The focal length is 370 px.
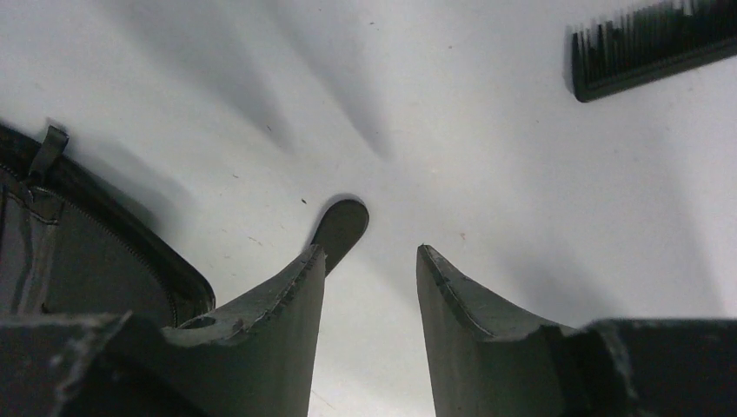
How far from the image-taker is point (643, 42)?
0.137 m

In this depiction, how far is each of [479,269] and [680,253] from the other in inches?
3.84

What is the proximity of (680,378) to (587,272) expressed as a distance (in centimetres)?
18.4

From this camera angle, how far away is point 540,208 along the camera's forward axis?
0.575 feet

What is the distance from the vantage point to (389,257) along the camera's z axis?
0.195 m

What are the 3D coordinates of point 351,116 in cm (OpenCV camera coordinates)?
(-0.9, -4.0, 15.9)

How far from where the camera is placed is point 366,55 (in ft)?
0.478

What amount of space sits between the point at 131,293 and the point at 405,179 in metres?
0.145

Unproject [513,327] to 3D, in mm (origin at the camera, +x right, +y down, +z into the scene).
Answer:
(27, 22, 70)

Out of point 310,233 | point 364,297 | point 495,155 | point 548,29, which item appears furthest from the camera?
point 364,297

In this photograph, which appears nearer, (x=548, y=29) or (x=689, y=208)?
(x=548, y=29)

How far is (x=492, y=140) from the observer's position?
160mm

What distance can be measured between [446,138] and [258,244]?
11.0cm

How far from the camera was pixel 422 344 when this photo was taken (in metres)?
0.228

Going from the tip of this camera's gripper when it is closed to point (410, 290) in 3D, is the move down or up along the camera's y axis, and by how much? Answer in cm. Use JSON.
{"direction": "down", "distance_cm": 2.7}

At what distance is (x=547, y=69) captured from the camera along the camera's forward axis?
0.144m

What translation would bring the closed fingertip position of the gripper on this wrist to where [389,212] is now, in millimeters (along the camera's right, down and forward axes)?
(9, -16, 32)

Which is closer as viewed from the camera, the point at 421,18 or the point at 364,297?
the point at 421,18

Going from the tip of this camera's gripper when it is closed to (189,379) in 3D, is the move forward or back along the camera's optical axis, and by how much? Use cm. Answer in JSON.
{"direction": "back", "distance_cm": 10.3}

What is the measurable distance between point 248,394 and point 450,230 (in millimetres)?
138

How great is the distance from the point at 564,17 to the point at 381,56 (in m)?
0.068

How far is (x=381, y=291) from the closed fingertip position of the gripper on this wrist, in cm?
6.5

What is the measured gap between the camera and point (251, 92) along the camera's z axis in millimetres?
156

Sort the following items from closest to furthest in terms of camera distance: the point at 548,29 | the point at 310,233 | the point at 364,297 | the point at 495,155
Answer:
the point at 548,29 < the point at 495,155 < the point at 310,233 < the point at 364,297

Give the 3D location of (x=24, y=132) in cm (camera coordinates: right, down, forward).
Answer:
(-16.1, -3.6, 17.2)

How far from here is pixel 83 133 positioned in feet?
0.558

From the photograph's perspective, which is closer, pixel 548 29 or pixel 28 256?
pixel 548 29
